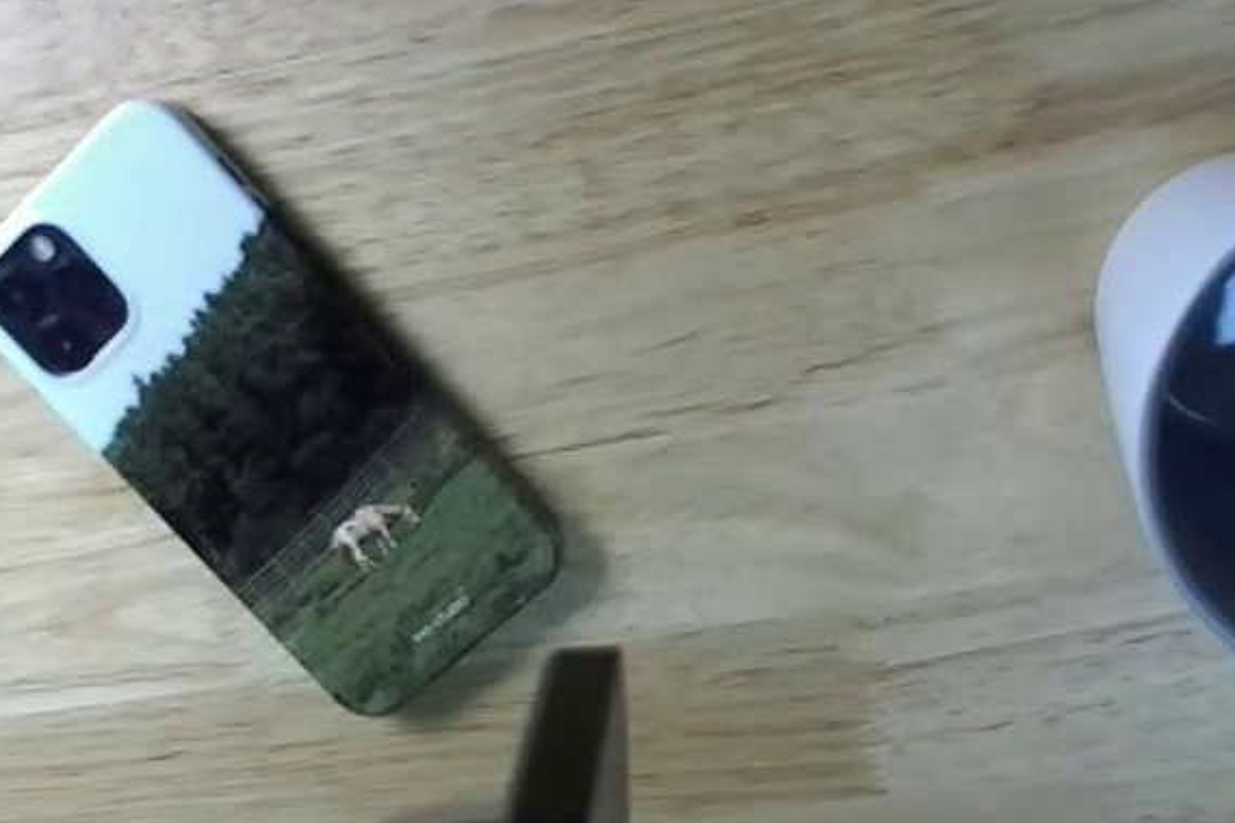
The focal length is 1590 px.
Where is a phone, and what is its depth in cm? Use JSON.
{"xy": [161, 304], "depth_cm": 37.6}
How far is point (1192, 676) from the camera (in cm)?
38.9
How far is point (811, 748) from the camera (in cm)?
40.4
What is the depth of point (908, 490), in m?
0.381
